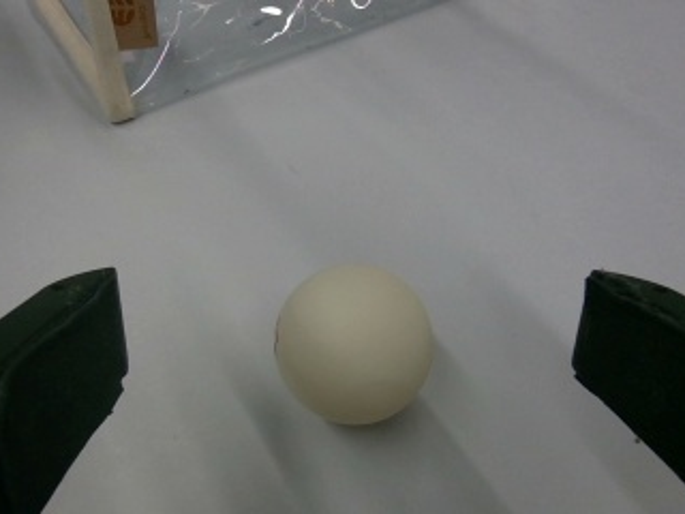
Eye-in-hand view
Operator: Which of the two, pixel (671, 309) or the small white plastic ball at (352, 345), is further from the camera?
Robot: The small white plastic ball at (352, 345) is further away.
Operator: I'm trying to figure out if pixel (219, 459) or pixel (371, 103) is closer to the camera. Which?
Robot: Should be pixel (219, 459).
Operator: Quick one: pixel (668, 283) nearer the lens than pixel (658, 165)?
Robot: yes
